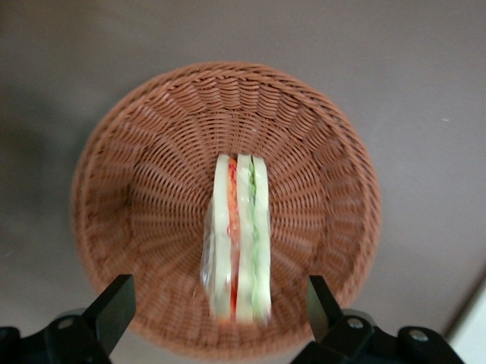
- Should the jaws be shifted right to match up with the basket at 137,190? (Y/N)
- N
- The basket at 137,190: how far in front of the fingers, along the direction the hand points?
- 16.1 cm
